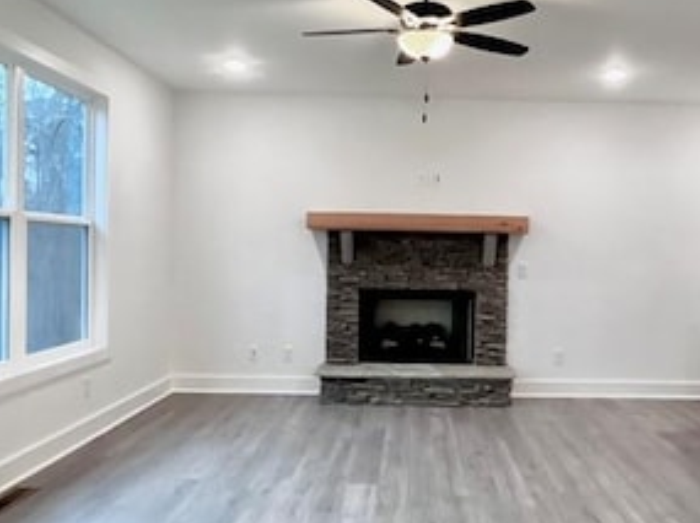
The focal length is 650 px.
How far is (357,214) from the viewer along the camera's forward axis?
5.70m

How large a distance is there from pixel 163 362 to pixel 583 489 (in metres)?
3.78

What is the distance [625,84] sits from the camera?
5.05 metres

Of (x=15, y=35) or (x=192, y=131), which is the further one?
(x=192, y=131)

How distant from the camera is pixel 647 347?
18.5 ft

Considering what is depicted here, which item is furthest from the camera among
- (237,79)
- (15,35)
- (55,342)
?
(237,79)

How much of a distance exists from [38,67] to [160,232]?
202 centimetres

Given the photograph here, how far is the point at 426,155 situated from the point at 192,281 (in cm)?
237

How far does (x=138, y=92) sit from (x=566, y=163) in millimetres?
3618

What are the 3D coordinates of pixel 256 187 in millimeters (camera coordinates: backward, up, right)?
(-5988, 661, -791)

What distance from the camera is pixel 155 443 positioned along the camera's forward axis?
445cm

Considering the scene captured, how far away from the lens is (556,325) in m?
5.75

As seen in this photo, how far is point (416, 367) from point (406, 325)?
650mm

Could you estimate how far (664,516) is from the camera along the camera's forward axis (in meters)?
3.04

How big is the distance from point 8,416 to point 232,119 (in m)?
3.18

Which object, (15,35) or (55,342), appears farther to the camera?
(55,342)

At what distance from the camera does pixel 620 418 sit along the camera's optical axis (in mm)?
4948

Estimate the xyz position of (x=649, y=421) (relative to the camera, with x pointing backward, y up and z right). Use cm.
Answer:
(-485, -125, 236)

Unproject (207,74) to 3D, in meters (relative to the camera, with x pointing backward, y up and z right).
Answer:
(-5.38, 1.49, -1.09)

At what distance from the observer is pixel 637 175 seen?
223 inches

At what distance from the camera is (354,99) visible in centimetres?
589

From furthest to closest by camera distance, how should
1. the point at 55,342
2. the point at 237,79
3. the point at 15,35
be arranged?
the point at 237,79 > the point at 55,342 > the point at 15,35

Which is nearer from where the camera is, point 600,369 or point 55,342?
point 55,342
